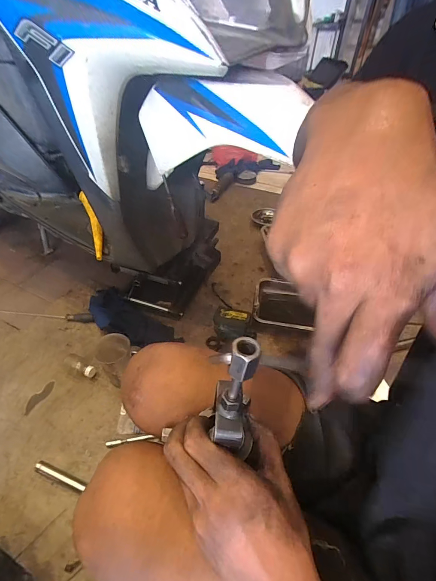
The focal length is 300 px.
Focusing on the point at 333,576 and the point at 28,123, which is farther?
the point at 28,123

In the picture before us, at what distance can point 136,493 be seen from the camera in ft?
0.722

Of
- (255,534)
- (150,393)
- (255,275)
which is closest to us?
(255,534)

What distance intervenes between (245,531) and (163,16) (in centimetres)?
52.0

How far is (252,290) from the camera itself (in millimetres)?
1103

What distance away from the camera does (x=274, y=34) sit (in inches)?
16.97

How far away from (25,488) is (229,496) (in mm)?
669

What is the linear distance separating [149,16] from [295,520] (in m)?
0.533

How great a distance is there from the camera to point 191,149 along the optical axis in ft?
1.694

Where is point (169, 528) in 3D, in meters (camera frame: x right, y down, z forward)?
(-0.038, 0.187, 0.213)

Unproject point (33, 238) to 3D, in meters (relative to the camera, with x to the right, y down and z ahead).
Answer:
(-0.902, -0.244, 1.408)

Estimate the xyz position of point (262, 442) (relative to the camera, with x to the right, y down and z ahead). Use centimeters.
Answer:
(3.7, 12.7, 23.7)

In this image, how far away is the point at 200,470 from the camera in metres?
0.198

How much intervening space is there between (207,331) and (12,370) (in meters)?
0.601

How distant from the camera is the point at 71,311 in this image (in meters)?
1.029

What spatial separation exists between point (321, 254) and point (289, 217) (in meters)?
0.029

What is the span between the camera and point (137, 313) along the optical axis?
981mm

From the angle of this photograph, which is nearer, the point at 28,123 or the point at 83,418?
the point at 83,418

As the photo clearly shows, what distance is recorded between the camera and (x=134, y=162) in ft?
2.447

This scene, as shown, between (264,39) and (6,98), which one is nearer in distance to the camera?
(264,39)

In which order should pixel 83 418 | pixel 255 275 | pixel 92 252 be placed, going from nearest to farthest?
pixel 83 418
pixel 92 252
pixel 255 275

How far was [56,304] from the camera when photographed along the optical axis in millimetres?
1038

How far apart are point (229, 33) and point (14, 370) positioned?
0.940 metres
